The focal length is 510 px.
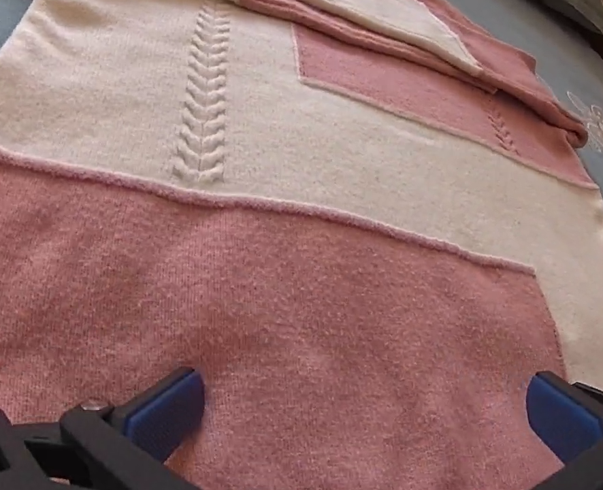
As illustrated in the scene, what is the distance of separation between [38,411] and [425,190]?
210mm

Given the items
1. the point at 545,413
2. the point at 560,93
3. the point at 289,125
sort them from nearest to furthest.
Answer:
the point at 545,413 → the point at 289,125 → the point at 560,93

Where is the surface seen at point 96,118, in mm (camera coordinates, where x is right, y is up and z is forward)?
(-84, 51, 190)

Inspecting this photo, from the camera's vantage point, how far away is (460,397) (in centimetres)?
19.3

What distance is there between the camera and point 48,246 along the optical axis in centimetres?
15.1

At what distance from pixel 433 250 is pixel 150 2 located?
0.203 metres

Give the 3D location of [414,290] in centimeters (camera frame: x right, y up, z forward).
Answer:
(4.8, -1.9, 21.4)

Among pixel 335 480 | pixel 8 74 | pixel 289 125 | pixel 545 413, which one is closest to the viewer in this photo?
pixel 545 413

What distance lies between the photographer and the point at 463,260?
9.54 inches

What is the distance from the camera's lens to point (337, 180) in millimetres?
229

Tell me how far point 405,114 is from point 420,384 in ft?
0.570

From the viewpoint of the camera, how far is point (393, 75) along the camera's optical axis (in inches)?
12.96

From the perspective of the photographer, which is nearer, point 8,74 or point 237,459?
point 237,459

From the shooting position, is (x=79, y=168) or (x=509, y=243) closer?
(x=79, y=168)

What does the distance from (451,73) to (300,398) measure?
0.995 ft

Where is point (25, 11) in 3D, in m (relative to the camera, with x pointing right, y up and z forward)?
(-0.143, 0.116, 0.209)

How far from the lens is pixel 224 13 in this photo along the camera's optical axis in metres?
0.281

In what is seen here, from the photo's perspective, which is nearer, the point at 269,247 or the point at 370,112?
the point at 269,247

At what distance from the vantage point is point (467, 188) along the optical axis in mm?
286

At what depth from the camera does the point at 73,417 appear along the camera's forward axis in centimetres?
8.9

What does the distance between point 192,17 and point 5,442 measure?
9.68 inches

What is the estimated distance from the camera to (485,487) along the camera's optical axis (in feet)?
0.563

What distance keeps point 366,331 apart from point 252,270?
0.164ft
